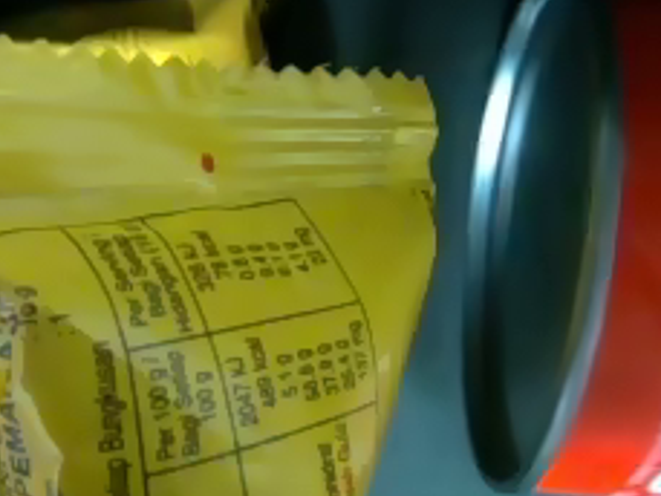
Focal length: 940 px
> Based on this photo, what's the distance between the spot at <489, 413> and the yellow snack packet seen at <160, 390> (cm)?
about 7.1cm
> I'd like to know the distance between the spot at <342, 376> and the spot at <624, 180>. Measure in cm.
about 3.7cm
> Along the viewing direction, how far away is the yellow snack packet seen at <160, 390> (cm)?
about 6.7cm
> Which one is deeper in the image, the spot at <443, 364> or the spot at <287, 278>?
the spot at <443, 364>
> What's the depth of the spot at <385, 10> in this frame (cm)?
about 15.2cm
